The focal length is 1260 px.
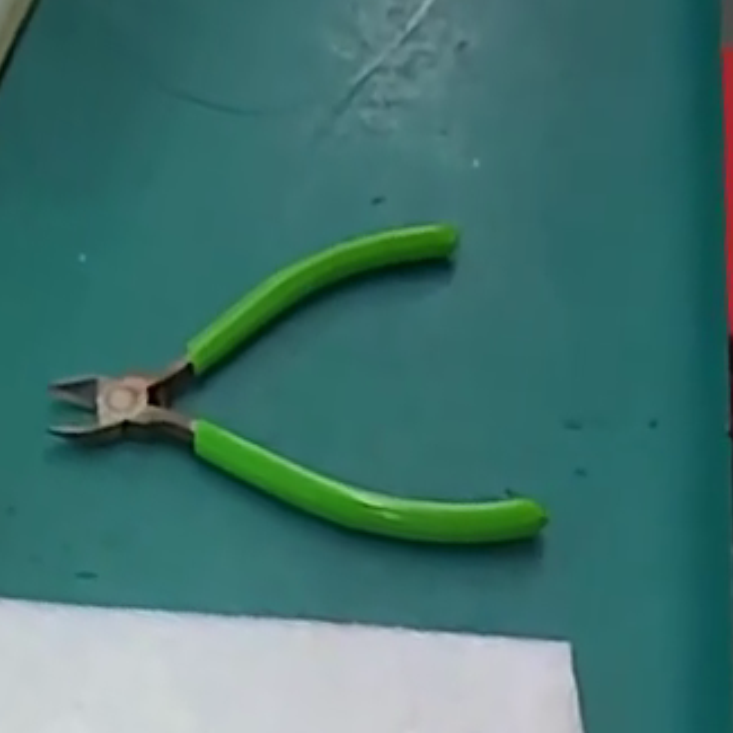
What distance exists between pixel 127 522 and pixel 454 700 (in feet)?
0.29

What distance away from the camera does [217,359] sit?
319 mm

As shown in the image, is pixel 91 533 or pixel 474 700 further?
pixel 91 533

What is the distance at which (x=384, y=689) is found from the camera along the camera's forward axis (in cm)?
26.4

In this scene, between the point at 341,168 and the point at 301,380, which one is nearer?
the point at 301,380

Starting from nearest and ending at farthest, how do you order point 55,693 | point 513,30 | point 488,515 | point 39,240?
1. point 55,693
2. point 488,515
3. point 39,240
4. point 513,30

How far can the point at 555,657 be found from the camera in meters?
0.27

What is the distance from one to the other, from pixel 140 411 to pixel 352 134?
4.88 inches

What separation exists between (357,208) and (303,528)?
113mm

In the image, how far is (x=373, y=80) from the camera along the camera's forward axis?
1.305 feet

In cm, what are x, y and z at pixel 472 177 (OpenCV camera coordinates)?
(3.1, -5.6, 37.8)

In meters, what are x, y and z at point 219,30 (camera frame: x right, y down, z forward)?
(-0.052, -0.119, 0.446)

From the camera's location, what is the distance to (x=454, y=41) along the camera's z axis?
41.6cm

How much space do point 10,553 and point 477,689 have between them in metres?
0.11

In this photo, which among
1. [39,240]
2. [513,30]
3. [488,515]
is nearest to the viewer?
[488,515]

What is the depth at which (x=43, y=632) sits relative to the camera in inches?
10.32

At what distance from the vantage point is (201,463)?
304 mm

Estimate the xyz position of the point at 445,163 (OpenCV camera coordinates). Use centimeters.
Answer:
(2.3, -6.0, 37.8)

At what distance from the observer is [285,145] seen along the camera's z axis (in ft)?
1.27

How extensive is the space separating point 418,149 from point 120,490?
14.2cm

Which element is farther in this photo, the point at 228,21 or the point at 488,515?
the point at 228,21

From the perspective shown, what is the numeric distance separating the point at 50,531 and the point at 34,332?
0.07m

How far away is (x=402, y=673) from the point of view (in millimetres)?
266
